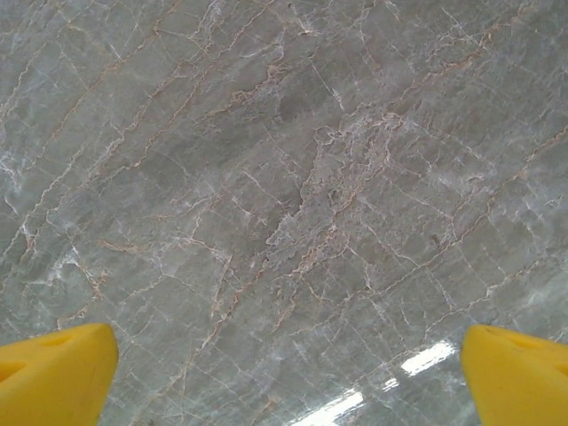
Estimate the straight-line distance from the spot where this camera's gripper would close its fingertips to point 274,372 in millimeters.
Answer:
109

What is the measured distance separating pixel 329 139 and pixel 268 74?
49mm

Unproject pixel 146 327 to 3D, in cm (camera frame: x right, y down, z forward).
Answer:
(-7.9, 6.6, 19.3)

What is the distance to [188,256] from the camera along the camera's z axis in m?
0.191

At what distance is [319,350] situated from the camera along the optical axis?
187 mm

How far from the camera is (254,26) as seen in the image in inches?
7.36

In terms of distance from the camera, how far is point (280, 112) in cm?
18.6

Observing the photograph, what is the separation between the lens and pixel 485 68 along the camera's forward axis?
0.180 meters

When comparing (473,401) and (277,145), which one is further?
(277,145)

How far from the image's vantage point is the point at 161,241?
0.191m

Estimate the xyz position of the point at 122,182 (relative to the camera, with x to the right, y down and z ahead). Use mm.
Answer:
(-92, -15, 192)

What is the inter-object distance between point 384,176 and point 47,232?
0.626 feet

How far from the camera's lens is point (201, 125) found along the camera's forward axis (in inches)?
7.45

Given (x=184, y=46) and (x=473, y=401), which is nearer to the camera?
(x=473, y=401)

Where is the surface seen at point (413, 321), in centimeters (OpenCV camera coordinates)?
(6.7, 5.9, 18.3)

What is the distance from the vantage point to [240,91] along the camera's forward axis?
0.616 ft

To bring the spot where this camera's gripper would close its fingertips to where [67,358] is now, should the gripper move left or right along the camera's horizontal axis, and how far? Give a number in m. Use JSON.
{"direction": "left", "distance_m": 0.047}

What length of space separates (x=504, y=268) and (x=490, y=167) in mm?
54

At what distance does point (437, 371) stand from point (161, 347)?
0.495 ft

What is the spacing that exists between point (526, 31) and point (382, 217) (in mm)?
122

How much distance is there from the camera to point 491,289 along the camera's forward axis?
0.593 ft

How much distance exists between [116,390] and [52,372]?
15.1 cm

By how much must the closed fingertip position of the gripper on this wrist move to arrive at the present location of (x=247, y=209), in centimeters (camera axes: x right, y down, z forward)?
(-2.2, -3.6, 9.5)

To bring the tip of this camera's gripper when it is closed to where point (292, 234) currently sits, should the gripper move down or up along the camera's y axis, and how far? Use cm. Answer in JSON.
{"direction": "up", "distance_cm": 2.2}
